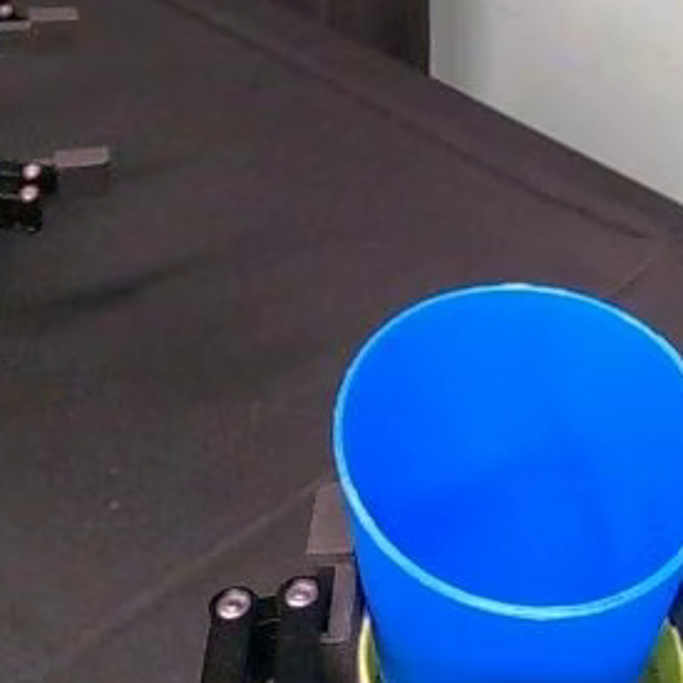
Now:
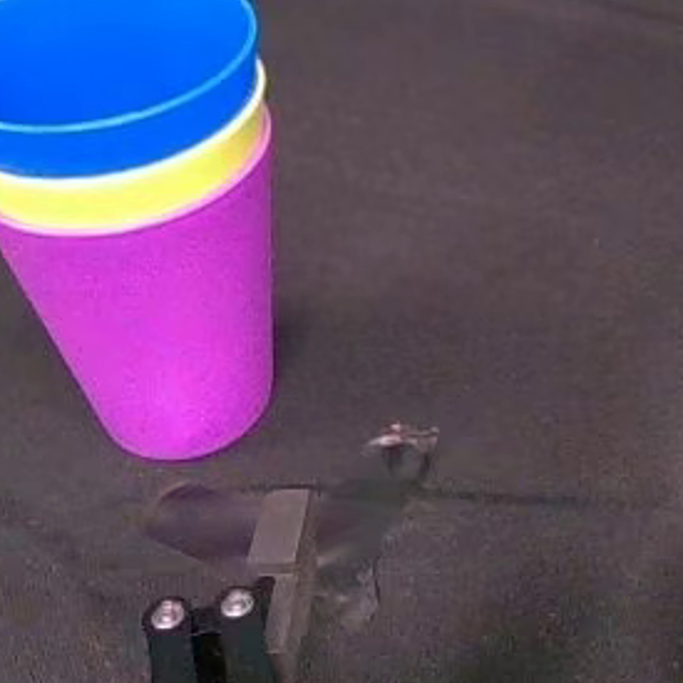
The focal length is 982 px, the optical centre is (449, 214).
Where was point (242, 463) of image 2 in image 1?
out of view
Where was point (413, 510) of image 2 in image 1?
out of view
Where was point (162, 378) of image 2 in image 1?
out of view
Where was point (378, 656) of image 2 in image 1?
out of view
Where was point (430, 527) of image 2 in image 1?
out of view
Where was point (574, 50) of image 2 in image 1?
out of view
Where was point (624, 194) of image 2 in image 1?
out of view
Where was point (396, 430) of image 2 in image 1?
out of view
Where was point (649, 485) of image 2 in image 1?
out of view
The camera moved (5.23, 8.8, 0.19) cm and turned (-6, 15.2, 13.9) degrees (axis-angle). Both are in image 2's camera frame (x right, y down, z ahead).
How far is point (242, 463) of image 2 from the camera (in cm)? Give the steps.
Match in image 1: out of view, so can't triangulate
Depth by eye ~ 23.8 cm
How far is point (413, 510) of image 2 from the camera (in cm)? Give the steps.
Match in image 1: out of view, so can't triangulate
Depth by eye ~ 22.8 cm
